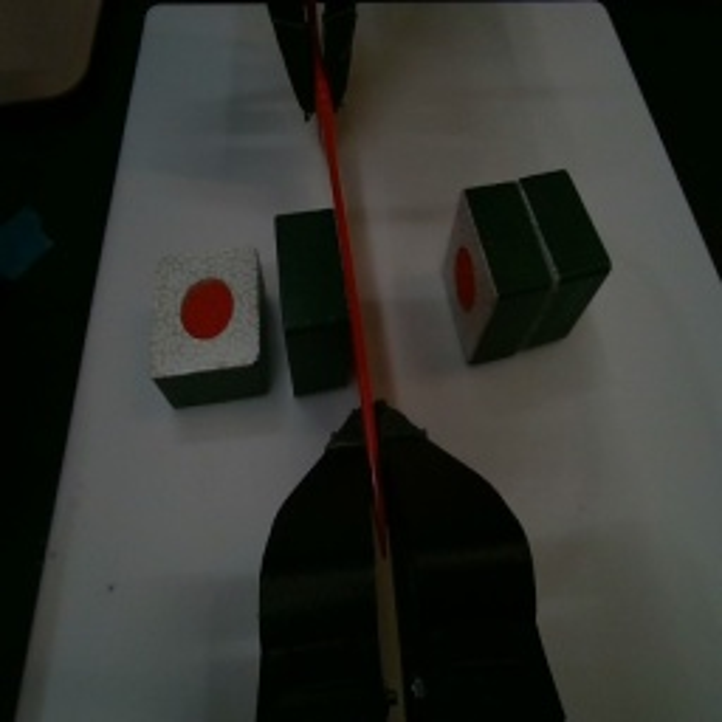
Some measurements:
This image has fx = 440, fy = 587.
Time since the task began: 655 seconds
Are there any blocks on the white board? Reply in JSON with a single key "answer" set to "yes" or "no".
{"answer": "yes"}
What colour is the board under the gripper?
The board is white.
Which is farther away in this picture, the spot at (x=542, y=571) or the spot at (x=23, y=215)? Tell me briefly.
The spot at (x=23, y=215), by depth.
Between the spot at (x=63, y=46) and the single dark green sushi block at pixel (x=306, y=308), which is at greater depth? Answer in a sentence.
The spot at (x=63, y=46), it's more distant.
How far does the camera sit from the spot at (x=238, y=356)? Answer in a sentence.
It's 138mm away.
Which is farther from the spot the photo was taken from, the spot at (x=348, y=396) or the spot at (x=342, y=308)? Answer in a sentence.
The spot at (x=348, y=396), it's more distant.
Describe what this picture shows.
A dark gripper holds a thin red blade-like object over a white board, with toy sushi blocks on either side of it.
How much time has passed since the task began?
655 seconds
